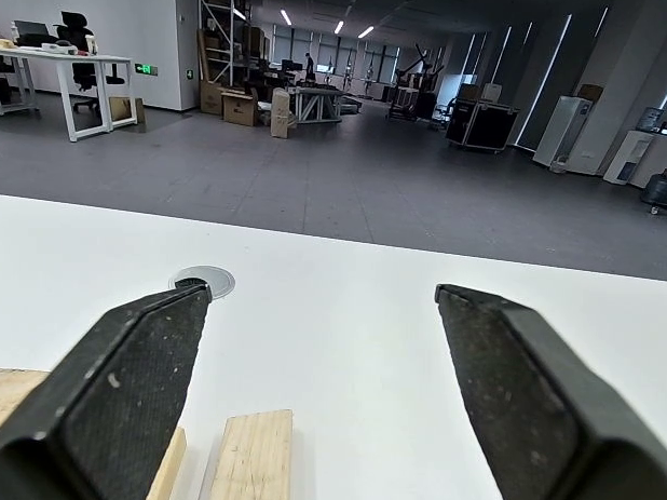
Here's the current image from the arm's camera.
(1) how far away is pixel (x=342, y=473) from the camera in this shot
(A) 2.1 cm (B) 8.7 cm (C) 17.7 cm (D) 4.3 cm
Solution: C
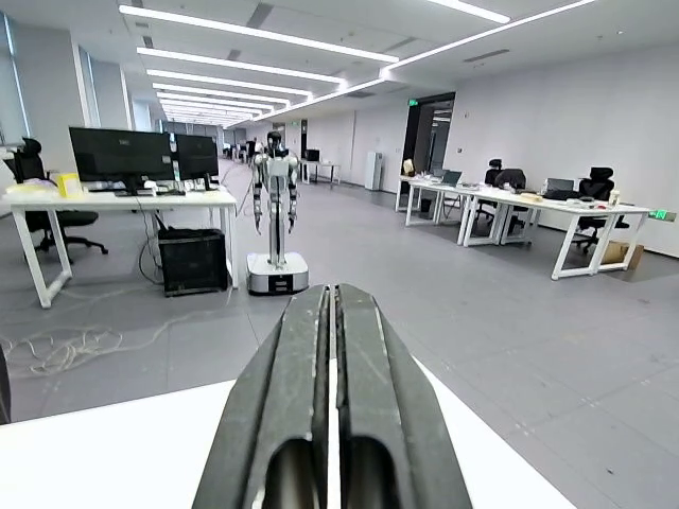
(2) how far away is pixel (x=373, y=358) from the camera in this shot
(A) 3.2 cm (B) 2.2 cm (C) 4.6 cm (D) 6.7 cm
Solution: D
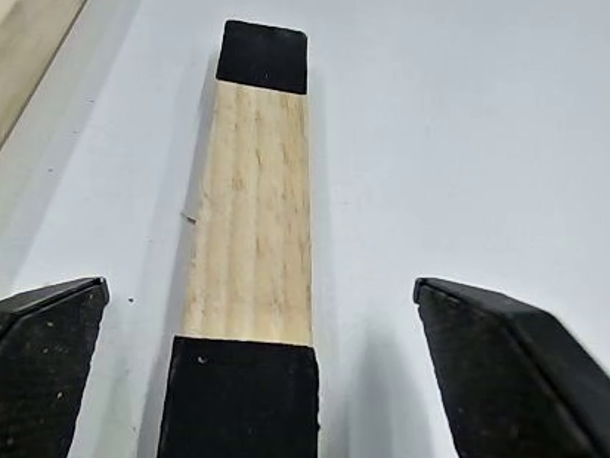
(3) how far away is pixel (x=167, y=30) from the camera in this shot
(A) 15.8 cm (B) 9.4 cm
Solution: A
